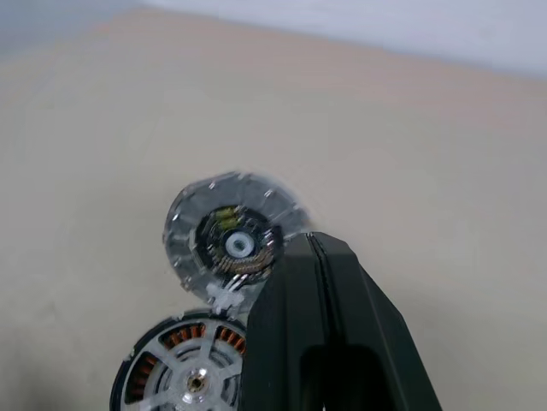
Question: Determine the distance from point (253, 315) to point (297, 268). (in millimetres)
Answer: 14 millimetres

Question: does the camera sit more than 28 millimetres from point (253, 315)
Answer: yes

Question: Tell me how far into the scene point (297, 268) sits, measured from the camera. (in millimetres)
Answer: 73 millimetres

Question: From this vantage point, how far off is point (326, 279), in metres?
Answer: 0.071 metres

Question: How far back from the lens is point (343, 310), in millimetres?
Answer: 64 millimetres

